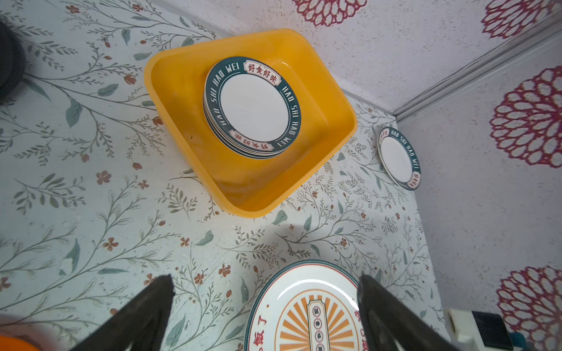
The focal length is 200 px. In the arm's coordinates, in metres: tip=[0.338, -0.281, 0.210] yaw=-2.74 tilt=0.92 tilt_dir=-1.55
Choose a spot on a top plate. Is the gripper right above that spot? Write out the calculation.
Top plate: at (250, 99)
Spot straight below the gripper: (196, 267)
Error right in the picture ≈ 0.060 m
Error up in the picture ≈ 0.259 m
Picture right, in the arm's axes = (cos(yaw), sin(yaw)) = (cos(-2.74), sin(-2.74)) = (-0.920, -0.391)
Picture up, in the arm's axes = (-sin(yaw), cos(yaw)) = (0.391, -0.920)
Move = error right × picture right + error up × picture up = 0.060 × (-0.920, -0.391) + 0.259 × (0.391, -0.920) = (0.046, -0.262) m
Target = tip + move = (0.338, -0.281) + (0.046, -0.262) = (0.384, -0.543) m
Distance to move = √(0.046² + (-0.262)²) = 0.266 m
Lined up (within 0.02 m)? 0.266 ≥ 0.02, so no
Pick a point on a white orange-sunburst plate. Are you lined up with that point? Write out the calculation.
White orange-sunburst plate: at (303, 316)
Spot straight below the gripper: (196, 267)
Error right in the picture ≈ 0.132 m
Error up in the picture ≈ -0.058 m
Picture right, in the arm's axes = (cos(yaw), sin(yaw)) = (cos(-2.74), sin(-2.74)) = (-0.920, -0.391)
Picture up, in the arm's axes = (-sin(yaw), cos(yaw)) = (0.391, -0.920)
Move = error right × picture right + error up × picture up = 0.132 × (-0.920, -0.391) + (-0.058) × (0.391, -0.920) = (-0.144, 0.002) m
Target = tip + move = (0.338, -0.281) + (-0.144, 0.002) = (0.194, -0.279) m
Distance to move = √((-0.144)² + 0.002²) = 0.144 m
Lined up (within 0.02 m)? 0.144 ≥ 0.02, so no
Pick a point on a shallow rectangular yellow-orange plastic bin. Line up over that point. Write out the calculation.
Shallow rectangular yellow-orange plastic bin: at (248, 185)
Spot straight below the gripper: (196, 267)
Error right in the picture ≈ 0.072 m
Error up in the picture ≈ 0.116 m
Picture right, in the arm's axes = (cos(yaw), sin(yaw)) = (cos(-2.74), sin(-2.74)) = (-0.920, -0.391)
Picture up, in the arm's axes = (-sin(yaw), cos(yaw)) = (0.391, -0.920)
Move = error right × picture right + error up × picture up = 0.072 × (-0.920, -0.391) + 0.116 × (0.391, -0.920) = (-0.021, -0.135) m
Target = tip + move = (0.338, -0.281) + (-0.021, -0.135) = (0.317, -0.416) m
Distance to move = √((-0.021)² + (-0.135)²) = 0.137 m
Lined up before moving (within 0.02 m)? 0.137 ≥ 0.02, so no
